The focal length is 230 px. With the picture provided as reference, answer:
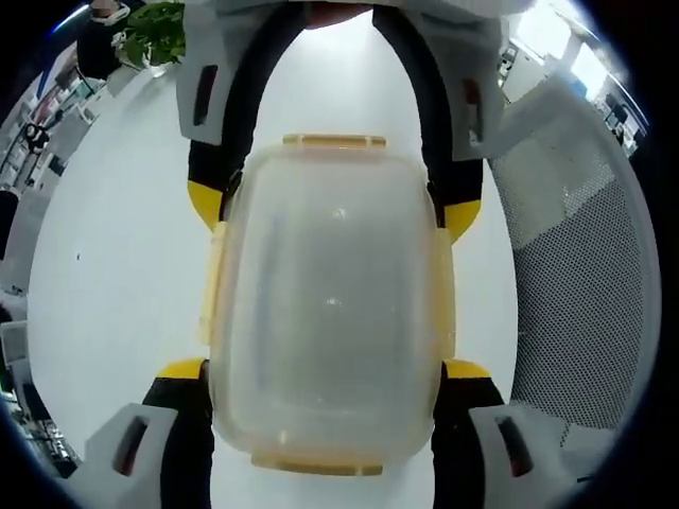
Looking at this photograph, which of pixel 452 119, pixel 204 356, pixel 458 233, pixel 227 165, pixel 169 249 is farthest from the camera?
pixel 169 249

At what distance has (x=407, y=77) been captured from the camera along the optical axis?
0.260m

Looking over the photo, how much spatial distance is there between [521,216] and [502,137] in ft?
0.675

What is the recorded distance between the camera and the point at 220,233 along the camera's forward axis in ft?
0.376

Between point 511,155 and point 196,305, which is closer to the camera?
point 196,305

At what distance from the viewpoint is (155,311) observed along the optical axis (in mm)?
163

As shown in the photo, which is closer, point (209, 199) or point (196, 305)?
point (209, 199)

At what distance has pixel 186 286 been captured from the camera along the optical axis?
6.66 inches

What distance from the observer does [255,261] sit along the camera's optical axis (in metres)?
0.152

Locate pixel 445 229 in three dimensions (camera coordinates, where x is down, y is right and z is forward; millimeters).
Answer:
(-14, 59, 105)

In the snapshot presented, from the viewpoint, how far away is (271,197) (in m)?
0.164

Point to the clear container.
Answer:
(329, 302)

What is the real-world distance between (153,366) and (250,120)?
0.742ft

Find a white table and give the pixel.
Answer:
(116, 265)

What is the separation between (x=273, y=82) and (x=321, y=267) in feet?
1.007

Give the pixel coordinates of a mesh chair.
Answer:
[573, 285]

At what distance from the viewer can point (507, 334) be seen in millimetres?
148

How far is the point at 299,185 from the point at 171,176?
0.592 ft

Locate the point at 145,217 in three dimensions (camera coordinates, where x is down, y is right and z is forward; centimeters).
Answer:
(-4.6, -21.9, 19.4)

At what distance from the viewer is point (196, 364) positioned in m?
0.084
